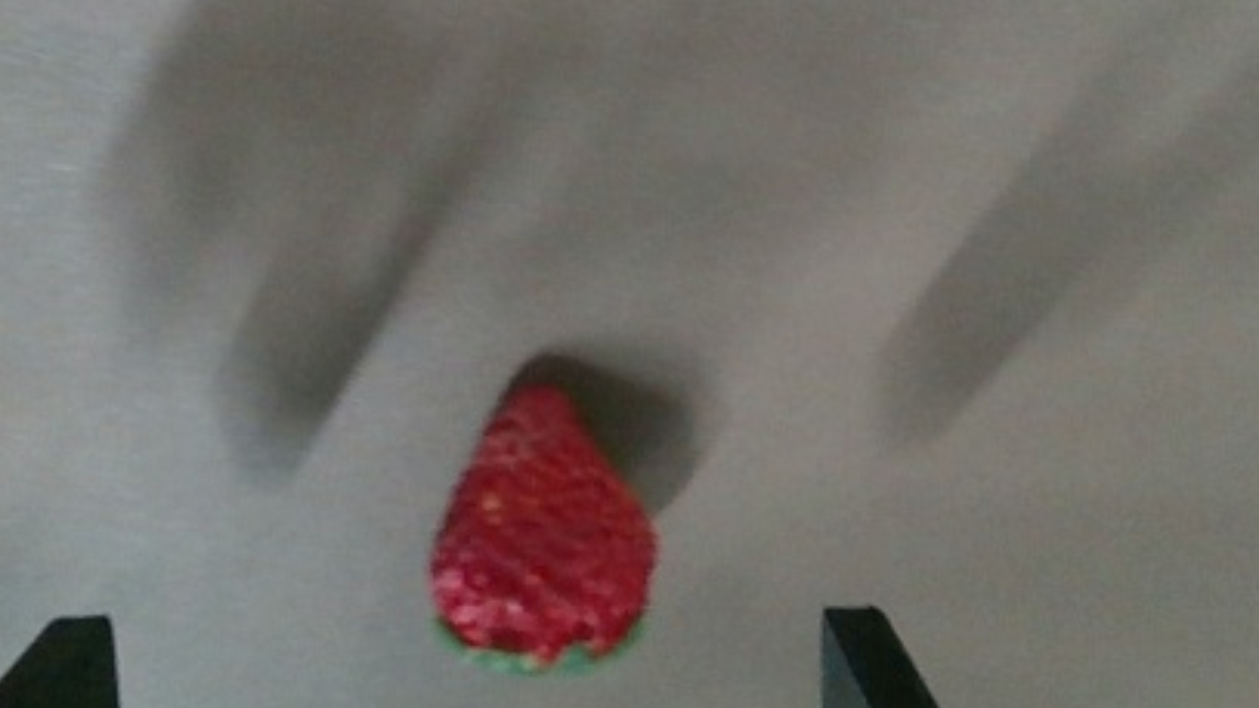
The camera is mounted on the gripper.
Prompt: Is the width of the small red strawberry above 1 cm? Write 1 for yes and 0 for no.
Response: 1

